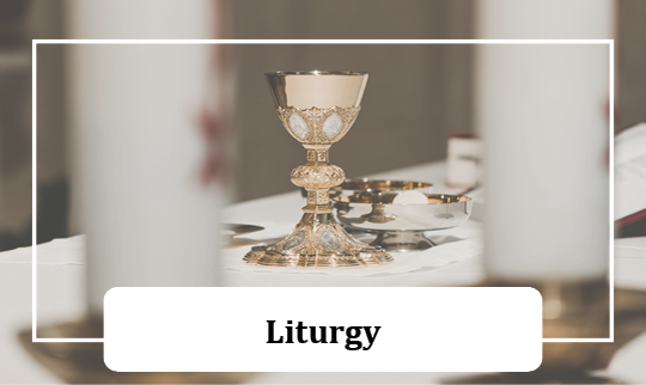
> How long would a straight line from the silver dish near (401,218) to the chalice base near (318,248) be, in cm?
10.7 centimeters.
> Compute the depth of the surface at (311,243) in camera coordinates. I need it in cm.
130.2 centimeters.
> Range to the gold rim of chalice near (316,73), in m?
1.256 meters.
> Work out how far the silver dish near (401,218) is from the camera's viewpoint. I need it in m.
1.327 meters.
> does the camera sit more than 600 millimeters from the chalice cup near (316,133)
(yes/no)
Yes.
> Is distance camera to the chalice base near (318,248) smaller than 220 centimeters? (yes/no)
Yes.
